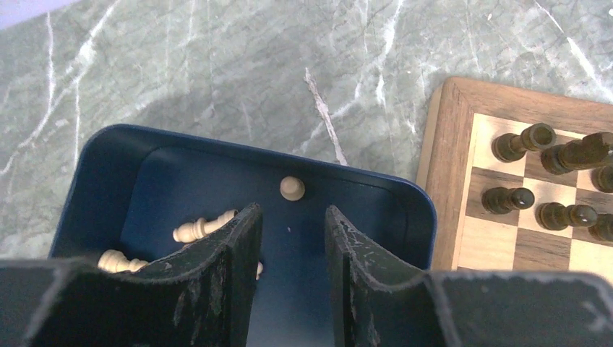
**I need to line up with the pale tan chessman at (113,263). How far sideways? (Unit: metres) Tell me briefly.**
Best guess: 0.112 m to the left.

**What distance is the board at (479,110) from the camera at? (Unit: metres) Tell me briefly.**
The depth is 0.188 m.

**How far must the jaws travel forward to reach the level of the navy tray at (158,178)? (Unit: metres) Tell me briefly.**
0.050 m along the approach axis.

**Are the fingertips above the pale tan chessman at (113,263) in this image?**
Yes.

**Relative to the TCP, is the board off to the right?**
yes

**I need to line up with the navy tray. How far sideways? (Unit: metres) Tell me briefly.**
0.094 m to the left, roughly.

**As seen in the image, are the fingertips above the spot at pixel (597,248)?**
Yes.

